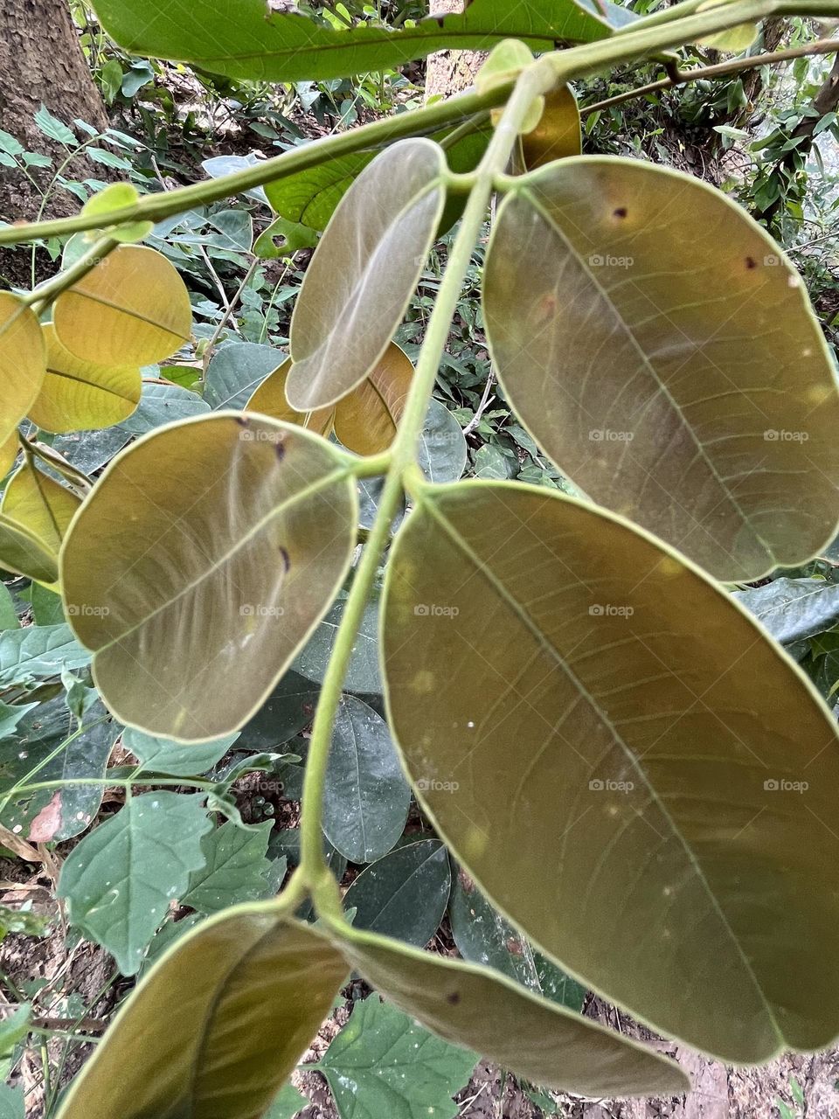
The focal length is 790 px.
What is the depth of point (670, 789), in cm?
12.5
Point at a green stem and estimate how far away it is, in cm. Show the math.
Position in the image: (394, 476)
Endpoints: (320, 906), (535, 66)
Size in pixels = √((535 − 320)² + (906 − 66)²) = 867 px
True size ≈ 14.8 cm
Depth = focal length × true size / size in pixels = 790 × 14.8 / 867 = 13.5 cm
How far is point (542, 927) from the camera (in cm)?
12.0
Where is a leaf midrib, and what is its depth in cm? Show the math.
Position in the image: (606, 723)
Endpoints: (432, 499), (781, 1041)
Size in pixels = √((781 − 432)² + (1041 − 499)²) = 645 px
True size ≈ 10.8 cm
Depth = focal length × true size / size in pixels = 790 × 10.8 / 645 = 13.2 cm
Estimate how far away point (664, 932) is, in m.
0.124
